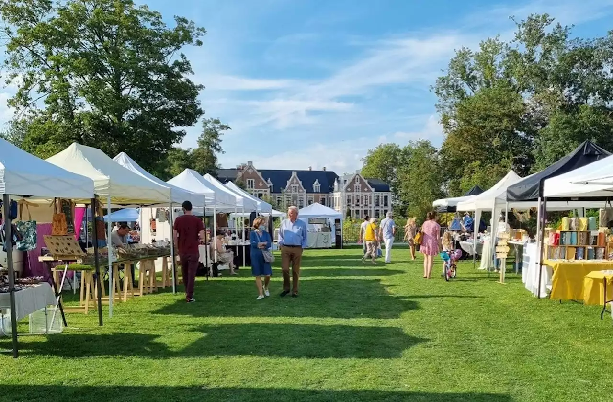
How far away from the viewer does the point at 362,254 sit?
23.8m

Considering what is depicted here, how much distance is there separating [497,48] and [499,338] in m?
45.7

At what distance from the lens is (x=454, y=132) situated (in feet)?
149

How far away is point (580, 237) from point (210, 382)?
7065mm

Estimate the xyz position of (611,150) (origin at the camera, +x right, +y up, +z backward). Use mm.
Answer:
(19502, 3248, -37344)

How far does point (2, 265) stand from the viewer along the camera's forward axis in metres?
9.80

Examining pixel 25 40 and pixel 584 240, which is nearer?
pixel 584 240

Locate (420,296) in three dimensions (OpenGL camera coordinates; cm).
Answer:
(201, -168, -1027)

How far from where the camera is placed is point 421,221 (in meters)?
42.1

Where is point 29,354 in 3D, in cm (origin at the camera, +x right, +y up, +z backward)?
(-291, -161, -614)

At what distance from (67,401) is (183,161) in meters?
50.1

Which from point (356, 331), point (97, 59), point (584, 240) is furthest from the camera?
point (97, 59)

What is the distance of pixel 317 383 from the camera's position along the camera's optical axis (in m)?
4.97

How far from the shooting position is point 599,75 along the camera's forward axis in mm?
39250

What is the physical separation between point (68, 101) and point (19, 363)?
24.3m

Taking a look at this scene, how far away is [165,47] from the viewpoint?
2983cm

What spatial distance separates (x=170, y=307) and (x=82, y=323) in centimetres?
162

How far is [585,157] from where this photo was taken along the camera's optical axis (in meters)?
10.8

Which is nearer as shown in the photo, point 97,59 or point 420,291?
point 420,291

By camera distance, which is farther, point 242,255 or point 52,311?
point 242,255

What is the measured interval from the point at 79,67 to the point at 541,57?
31738 millimetres

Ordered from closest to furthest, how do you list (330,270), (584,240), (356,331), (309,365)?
1. (309,365)
2. (356,331)
3. (584,240)
4. (330,270)

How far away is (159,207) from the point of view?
627 inches
